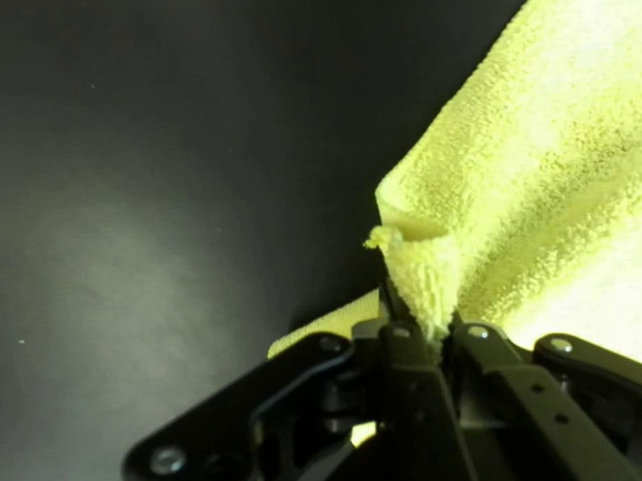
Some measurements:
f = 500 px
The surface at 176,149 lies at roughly 0.21 m from the camera.
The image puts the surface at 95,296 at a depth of 0.23 m.
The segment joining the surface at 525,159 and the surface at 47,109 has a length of 0.20 m.
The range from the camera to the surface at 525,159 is 0.19 m.
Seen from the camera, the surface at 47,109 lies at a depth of 0.21 m.
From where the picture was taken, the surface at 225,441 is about 0.09 m away.
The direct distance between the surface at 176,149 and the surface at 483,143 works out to 0.12 m.
